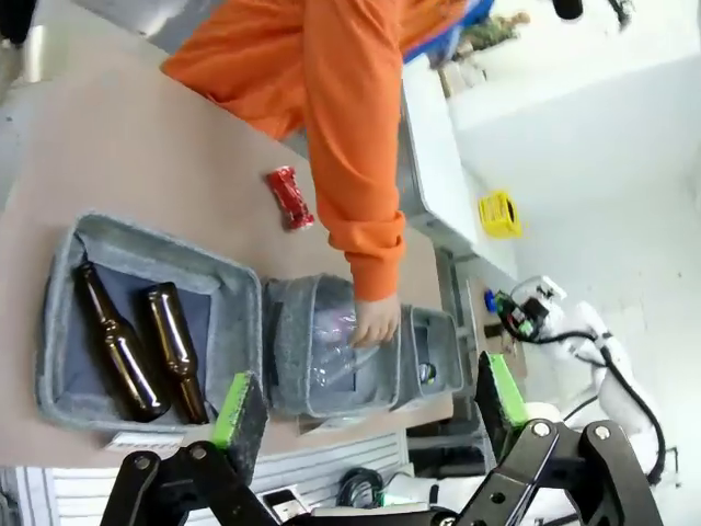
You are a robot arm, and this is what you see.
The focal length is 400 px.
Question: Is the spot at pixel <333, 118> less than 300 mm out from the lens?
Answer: no

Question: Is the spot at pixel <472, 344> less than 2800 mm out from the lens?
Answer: yes

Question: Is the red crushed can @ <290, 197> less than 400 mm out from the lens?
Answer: no

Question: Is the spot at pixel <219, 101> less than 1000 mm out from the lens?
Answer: yes

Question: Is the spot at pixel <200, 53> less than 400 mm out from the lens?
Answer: no

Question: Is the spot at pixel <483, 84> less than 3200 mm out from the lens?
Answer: yes

